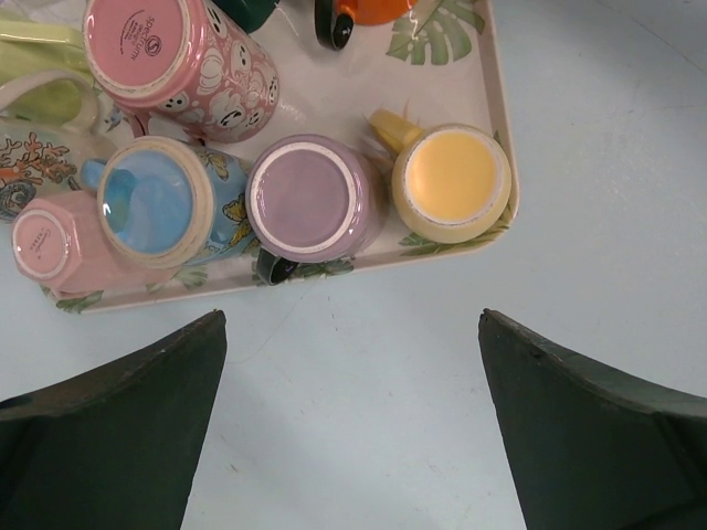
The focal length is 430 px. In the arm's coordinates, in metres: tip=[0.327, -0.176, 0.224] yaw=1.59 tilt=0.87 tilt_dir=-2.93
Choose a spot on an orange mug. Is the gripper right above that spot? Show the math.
Orange mug: pixel (337, 17)
Going straight down, the gripper lands at: (412, 279)
Offset right in the image: about -0.048 m
Offset up in the image: about 0.196 m
Image right, in the arm's axes = (cos(yaw), sin(yaw)) = (cos(1.59), sin(1.59)) = (-0.019, 1.000)
Image up, in the arm's axes = (-sin(yaw), cos(yaw)) = (-1.000, -0.019)
Move = offset right * image right + offset up * image up = -0.048 * (-0.019, 1.000) + 0.196 * (-1.000, -0.019) = (-0.195, -0.052) m
Target = tip + move = (0.327, -0.176) + (-0.195, -0.052) = (0.132, -0.228) m
Distance to move = sqrt((-0.195)^2 + (-0.052)^2) = 0.202 m
Lined up (within 0.02 m)? 0.202 >= 0.02, so no
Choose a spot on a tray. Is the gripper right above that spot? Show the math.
Tray: pixel (425, 66)
Going straight down, the gripper lands at: (412, 279)
Offset right in the image: about 0.013 m
Offset up in the image: about 0.168 m
Image right, in the arm's axes = (cos(yaw), sin(yaw)) = (cos(1.59), sin(1.59)) = (-0.019, 1.000)
Image up, in the arm's axes = (-sin(yaw), cos(yaw)) = (-1.000, -0.019)
Move = offset right * image right + offset up * image up = 0.013 * (-0.019, 1.000) + 0.168 * (-1.000, -0.019) = (-0.168, 0.010) m
Target = tip + move = (0.327, -0.176) + (-0.168, 0.010) = (0.159, -0.166) m
Distance to move = sqrt((-0.168)^2 + 0.010^2) = 0.168 m
Lined up (within 0.02 m)? 0.168 >= 0.02, so no
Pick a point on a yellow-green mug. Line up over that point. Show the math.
Yellow-green mug: pixel (453, 179)
Going straight down, the gripper lands at: (412, 279)
Offset right in the image: about 0.034 m
Offset up in the image: about 0.063 m
Image right, in the arm's axes = (cos(yaw), sin(yaw)) = (cos(1.59), sin(1.59)) = (-0.019, 1.000)
Image up, in the arm's axes = (-sin(yaw), cos(yaw)) = (-1.000, -0.019)
Move = offset right * image right + offset up * image up = 0.034 * (-0.019, 1.000) + 0.063 * (-1.000, -0.019) = (-0.064, 0.033) m
Target = tip + move = (0.327, -0.176) + (-0.064, 0.033) = (0.263, -0.143) m
Distance to move = sqrt((-0.064)^2 + 0.033^2) = 0.072 m
Lined up already (within 0.02 m)? 0.072 >= 0.02, so no
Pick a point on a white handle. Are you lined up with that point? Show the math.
White handle: pixel (18, 87)
Going straight down, the gripper lands at: (412, 279)
Offset right in the image: about -0.283 m
Offset up in the image: about 0.148 m
Image right, in the arm's axes = (cos(yaw), sin(yaw)) = (cos(1.59), sin(1.59)) = (-0.019, 1.000)
Image up, in the arm's axes = (-sin(yaw), cos(yaw)) = (-1.000, -0.019)
Move = offset right * image right + offset up * image up = -0.283 * (-0.019, 1.000) + 0.148 * (-1.000, -0.019) = (-0.143, -0.286) m
Target = tip + move = (0.327, -0.176) + (-0.143, -0.286) = (0.184, -0.462) m
Distance to move = sqrt((-0.143)^2 + (-0.286)^2) = 0.320 m
Lined up (within 0.02 m)? 0.320 >= 0.02, so no
